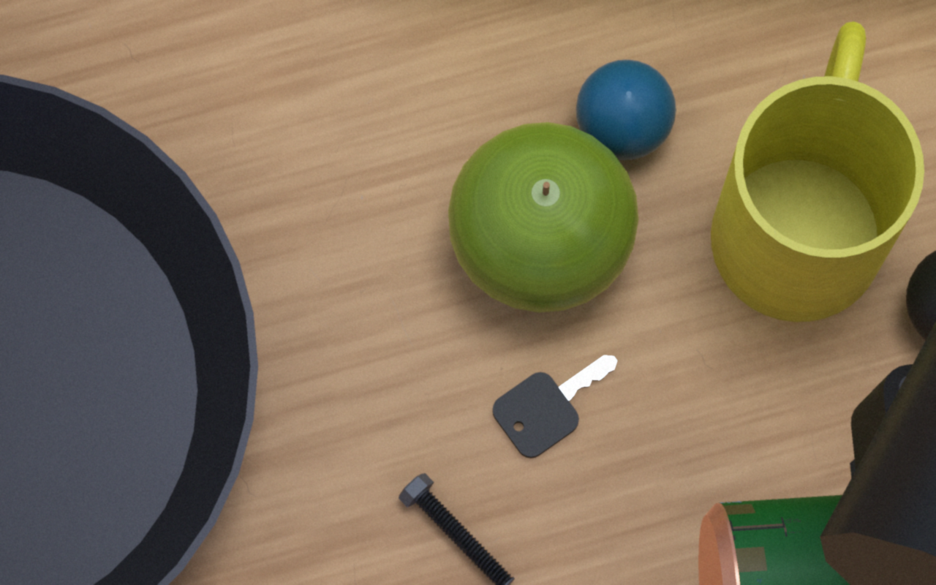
Query: What is the distance between the camera and the key at <545, 408>? Reply in plain English.
Result: Roughly 104.4 cm from the viewpoint.
Query: Work out how far the bolt at <453, 528> is from the camera's viewpoint. Reply in plain English.
Result: The camera is 102.7 cm from the bolt at <453, 528>.
Query: Distance of the point at <613, 121> from the lens? Reply in plain English.
Result: It's 104.0 cm away.
Query: What distance separates the ball at <627, 108> from the camera? Reply in plain English.
Result: It's 103.8 cm away.
